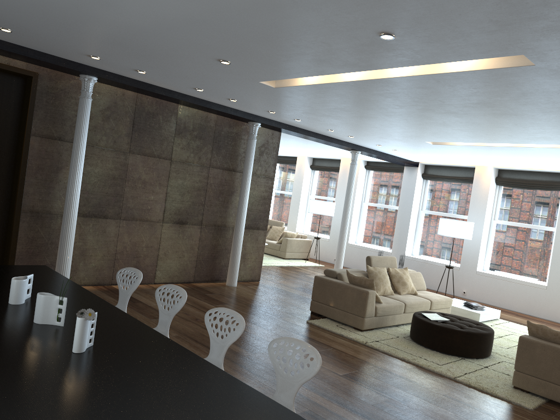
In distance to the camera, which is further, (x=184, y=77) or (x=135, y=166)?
(x=135, y=166)

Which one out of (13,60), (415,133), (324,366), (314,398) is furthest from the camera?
(415,133)

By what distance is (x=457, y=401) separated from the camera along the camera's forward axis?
15.2 feet

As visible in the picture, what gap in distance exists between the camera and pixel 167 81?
6.53 metres

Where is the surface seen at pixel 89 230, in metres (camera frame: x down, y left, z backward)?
(0.29, 2.73, -6.94)

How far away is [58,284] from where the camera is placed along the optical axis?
3925mm

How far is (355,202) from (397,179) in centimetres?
131

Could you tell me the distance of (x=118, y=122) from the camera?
23.1ft

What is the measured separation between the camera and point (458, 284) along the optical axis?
1107 cm

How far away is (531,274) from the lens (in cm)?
1029

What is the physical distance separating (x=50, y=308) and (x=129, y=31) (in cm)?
273

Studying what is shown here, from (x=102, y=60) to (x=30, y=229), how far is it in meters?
2.43

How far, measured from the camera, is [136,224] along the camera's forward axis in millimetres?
7436

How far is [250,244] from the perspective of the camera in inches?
358

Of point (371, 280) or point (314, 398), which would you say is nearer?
point (314, 398)

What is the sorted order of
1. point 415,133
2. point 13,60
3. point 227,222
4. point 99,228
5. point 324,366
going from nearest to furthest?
1. point 324,366
2. point 13,60
3. point 99,228
4. point 415,133
5. point 227,222

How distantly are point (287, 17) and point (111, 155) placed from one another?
4.32 metres

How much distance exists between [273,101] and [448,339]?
12.9ft

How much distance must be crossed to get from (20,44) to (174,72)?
1.76 m

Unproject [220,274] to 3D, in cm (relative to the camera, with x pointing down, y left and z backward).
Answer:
(116, 107, -868)

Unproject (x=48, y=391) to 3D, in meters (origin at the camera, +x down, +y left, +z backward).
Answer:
(0.77, 0.98, -2.06)

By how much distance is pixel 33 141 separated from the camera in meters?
6.29

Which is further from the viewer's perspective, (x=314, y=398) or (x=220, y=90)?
(x=220, y=90)
